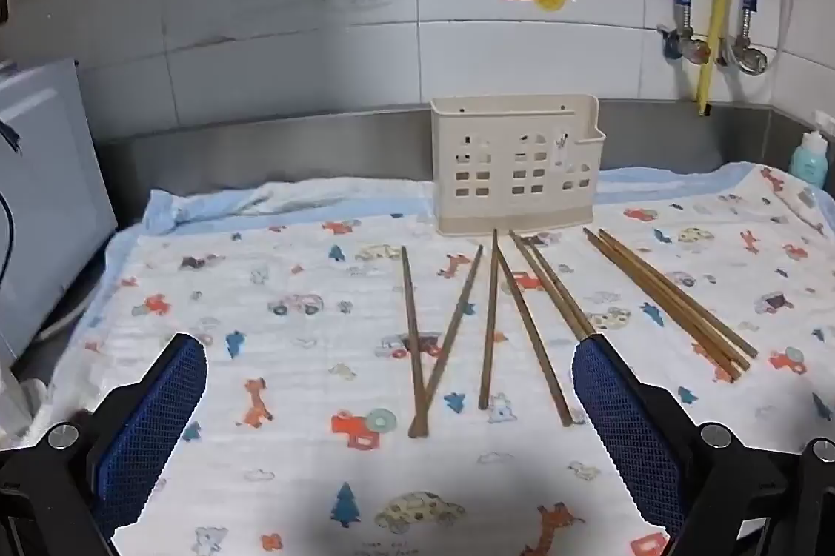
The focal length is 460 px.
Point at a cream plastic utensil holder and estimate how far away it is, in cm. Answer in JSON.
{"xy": [514, 161], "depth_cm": 46.7}
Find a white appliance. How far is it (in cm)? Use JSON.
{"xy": [52, 187], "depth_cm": 40.8}
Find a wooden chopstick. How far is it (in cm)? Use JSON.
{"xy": [518, 297], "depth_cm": 40.3}
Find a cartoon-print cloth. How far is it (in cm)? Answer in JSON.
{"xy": [295, 491], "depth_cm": 24.6}
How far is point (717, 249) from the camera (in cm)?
43.7
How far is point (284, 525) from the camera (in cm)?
22.3
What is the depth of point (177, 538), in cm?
20.6
